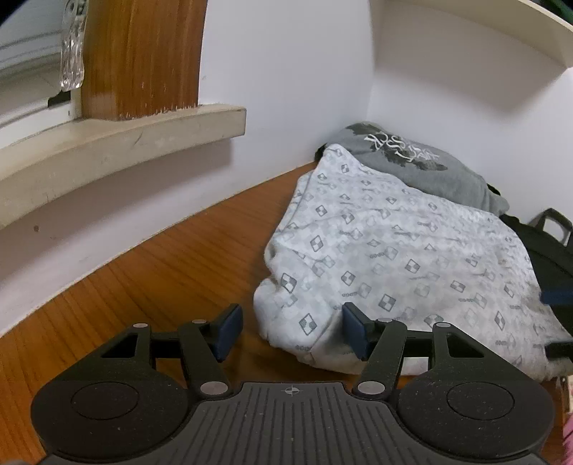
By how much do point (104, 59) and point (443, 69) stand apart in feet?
2.340

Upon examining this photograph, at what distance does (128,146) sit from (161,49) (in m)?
0.082

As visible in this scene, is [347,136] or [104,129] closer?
[104,129]

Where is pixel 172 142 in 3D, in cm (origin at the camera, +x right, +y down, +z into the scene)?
(-8.8, -7.6, 17.1)

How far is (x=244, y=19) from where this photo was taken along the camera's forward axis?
195mm

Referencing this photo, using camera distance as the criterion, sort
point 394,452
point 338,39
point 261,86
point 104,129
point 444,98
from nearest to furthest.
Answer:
point 394,452 → point 104,129 → point 261,86 → point 338,39 → point 444,98

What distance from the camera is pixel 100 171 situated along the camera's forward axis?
0.130m

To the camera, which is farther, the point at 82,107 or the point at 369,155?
the point at 369,155

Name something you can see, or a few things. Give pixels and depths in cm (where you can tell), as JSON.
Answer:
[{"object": "wall shelf", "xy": [518, 24]}, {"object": "wooden table", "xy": [161, 268], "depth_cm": 20.2}, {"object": "window sill", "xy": [125, 143]}]

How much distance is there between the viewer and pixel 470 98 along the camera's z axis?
0.496 meters

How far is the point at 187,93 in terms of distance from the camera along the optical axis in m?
0.184

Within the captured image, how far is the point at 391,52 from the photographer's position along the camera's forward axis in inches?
21.10

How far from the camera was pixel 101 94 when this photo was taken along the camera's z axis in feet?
0.479

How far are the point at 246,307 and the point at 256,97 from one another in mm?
235

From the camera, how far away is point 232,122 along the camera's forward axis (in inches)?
8.55

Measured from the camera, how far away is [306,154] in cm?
44.4

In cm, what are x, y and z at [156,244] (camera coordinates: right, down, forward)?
(-12.5, -0.2, 22.5)

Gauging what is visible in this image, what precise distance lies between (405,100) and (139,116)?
662mm
